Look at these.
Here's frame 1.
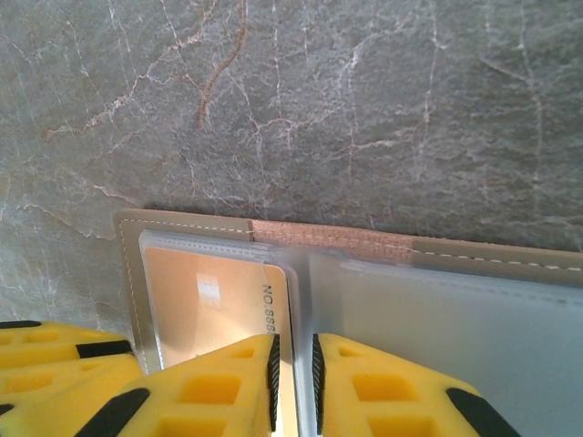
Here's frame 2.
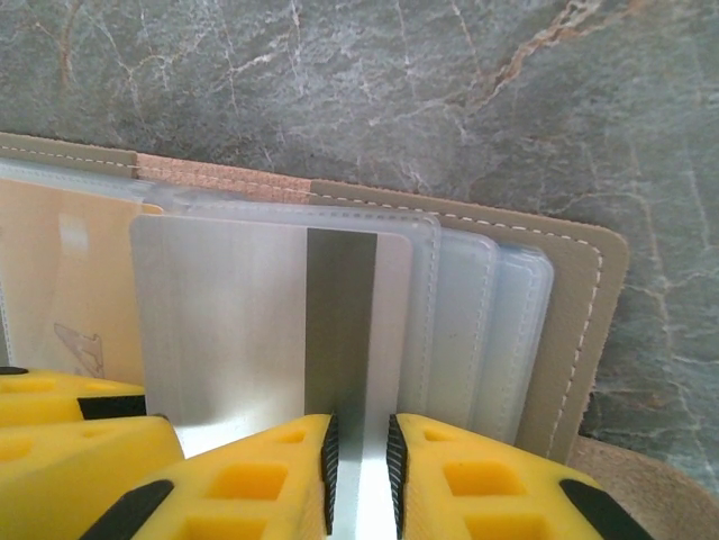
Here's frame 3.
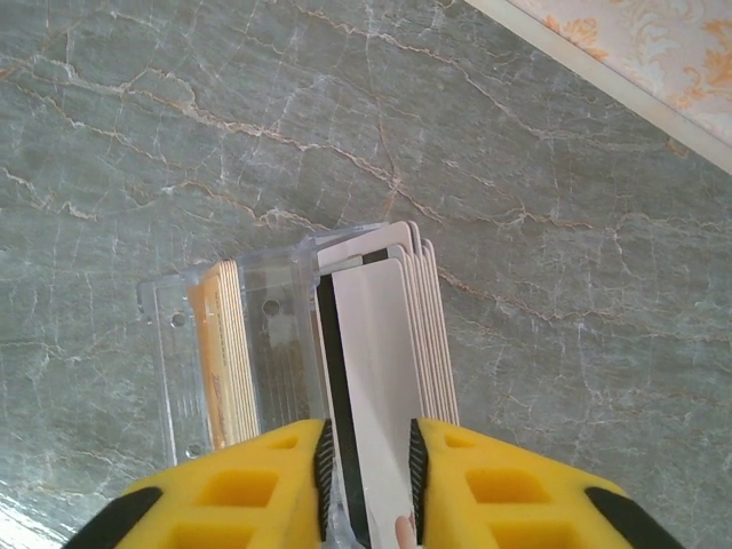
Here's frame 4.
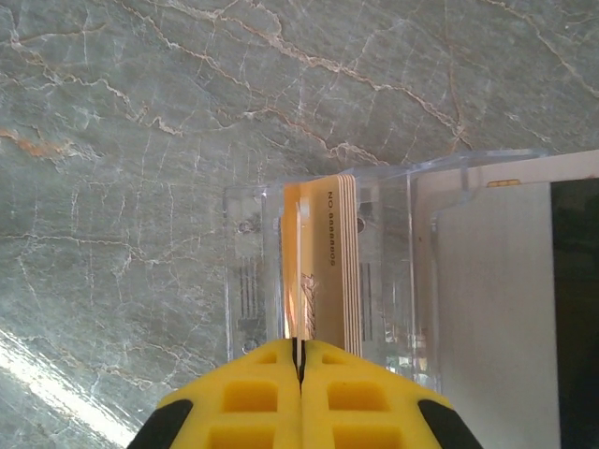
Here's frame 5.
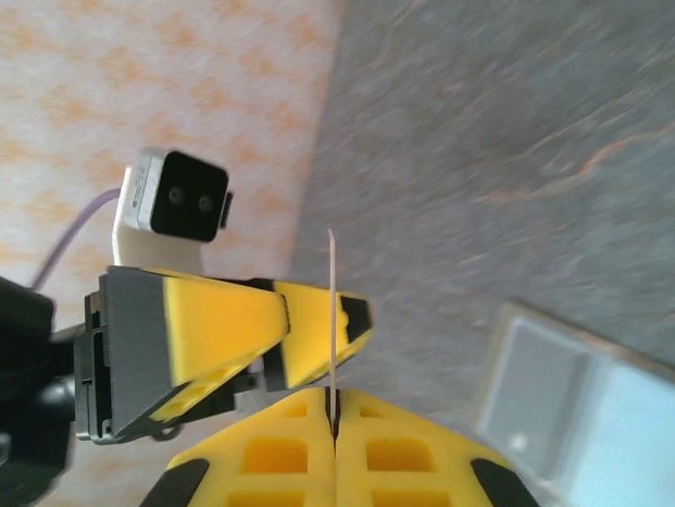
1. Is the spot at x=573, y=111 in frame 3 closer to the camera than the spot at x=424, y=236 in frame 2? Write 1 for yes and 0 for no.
0
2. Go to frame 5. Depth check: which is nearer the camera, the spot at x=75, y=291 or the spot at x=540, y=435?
the spot at x=540, y=435
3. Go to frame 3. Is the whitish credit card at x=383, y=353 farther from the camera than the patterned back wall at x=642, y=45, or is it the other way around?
the patterned back wall
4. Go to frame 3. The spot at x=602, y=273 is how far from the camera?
about 23.8 cm
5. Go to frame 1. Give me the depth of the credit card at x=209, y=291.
about 10.5 cm
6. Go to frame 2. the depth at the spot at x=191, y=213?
about 9.0 cm
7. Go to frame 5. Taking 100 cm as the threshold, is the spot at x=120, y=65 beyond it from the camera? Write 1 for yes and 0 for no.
0
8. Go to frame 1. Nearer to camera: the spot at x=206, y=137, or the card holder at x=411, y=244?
the card holder at x=411, y=244
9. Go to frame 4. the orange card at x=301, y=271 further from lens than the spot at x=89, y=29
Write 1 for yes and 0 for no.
0
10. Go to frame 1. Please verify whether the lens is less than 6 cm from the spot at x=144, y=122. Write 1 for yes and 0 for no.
0
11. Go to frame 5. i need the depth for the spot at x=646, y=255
about 24.2 cm
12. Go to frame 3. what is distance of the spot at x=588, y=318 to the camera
about 23.5 cm
